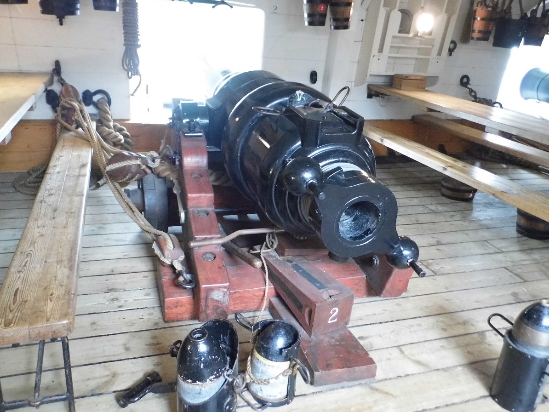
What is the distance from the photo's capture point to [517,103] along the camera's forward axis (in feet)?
17.1

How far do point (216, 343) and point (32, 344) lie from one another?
0.83 metres

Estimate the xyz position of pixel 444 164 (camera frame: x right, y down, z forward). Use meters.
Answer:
(0.90, -0.22, 2.59)

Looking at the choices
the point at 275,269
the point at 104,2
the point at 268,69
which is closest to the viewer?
the point at 275,269

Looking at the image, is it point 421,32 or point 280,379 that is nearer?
point 280,379

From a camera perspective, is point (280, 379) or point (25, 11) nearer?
point (280, 379)

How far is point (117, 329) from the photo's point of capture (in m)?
1.72

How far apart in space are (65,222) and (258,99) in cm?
84

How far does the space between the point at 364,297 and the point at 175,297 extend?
81 cm

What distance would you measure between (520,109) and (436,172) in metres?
1.93

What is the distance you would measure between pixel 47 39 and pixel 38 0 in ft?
1.49

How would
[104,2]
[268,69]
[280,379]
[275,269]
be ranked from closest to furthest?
[280,379] < [275,269] < [104,2] < [268,69]

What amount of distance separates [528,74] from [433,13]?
130cm

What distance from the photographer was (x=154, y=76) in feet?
12.2

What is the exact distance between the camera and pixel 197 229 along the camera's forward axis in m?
1.82

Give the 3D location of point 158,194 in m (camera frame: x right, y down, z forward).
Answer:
(-0.54, -0.05, 2.25)

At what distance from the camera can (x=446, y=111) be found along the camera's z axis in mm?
3287

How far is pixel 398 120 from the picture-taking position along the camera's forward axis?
4292mm

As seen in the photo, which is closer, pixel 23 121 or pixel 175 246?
pixel 175 246

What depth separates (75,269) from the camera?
1357 millimetres

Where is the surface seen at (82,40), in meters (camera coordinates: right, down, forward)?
(-1.26, -1.09, 3.18)

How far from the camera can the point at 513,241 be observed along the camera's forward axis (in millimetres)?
2779

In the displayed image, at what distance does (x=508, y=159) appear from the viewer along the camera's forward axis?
4332 mm
